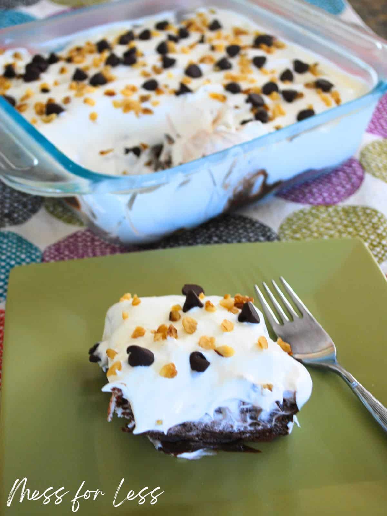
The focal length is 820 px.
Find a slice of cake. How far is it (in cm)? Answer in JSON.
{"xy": [198, 373], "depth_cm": 30.0}
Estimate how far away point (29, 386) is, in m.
0.322
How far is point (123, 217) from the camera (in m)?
0.388
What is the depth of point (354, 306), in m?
0.351
